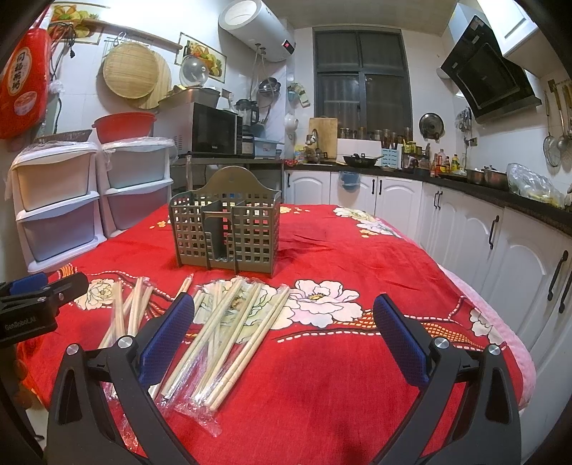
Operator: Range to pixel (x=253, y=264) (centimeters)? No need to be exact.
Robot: 33
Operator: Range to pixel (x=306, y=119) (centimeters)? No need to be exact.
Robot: 222
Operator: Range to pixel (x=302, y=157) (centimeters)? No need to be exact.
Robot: 223
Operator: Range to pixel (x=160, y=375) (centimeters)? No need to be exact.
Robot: 6
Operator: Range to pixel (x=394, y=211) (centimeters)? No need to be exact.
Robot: 169
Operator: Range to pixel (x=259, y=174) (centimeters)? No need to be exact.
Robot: 201
